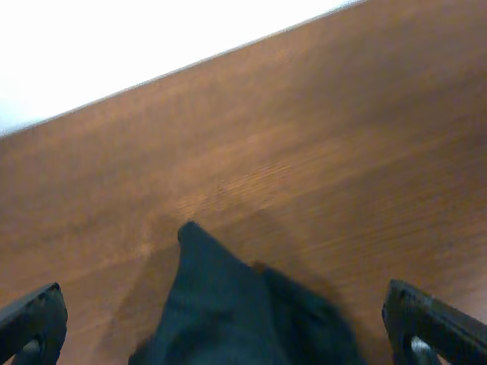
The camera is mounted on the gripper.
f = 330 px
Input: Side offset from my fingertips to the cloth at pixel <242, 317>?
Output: Right: 1.1 cm.
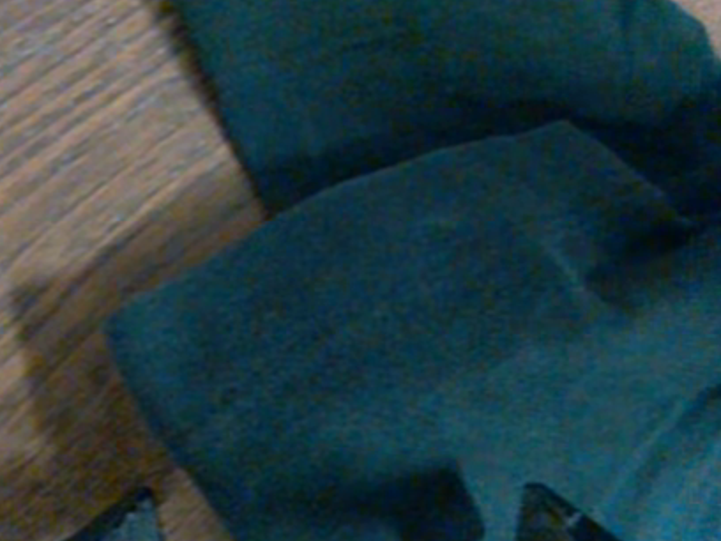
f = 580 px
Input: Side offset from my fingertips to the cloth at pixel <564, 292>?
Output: Right: 4.1 cm.
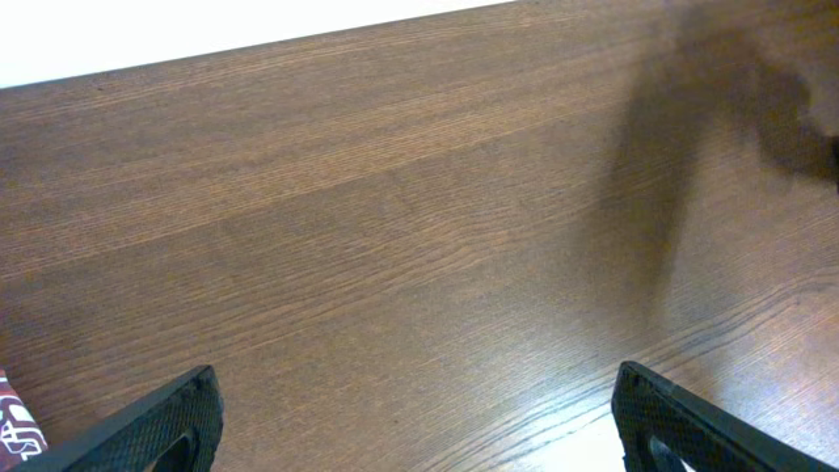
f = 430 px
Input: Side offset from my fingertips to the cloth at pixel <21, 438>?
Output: Left: 24.1 cm.
